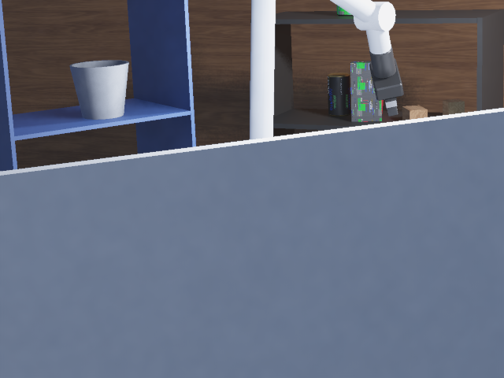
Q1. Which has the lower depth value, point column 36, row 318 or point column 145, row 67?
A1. point column 36, row 318

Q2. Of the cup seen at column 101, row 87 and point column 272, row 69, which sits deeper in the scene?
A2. point column 272, row 69

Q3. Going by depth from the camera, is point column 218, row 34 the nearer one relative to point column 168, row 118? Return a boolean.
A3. false

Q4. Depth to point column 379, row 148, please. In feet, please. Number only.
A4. 4.3

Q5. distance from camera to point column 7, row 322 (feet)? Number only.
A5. 3.8

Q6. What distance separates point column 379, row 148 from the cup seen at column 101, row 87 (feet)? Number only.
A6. 1.5

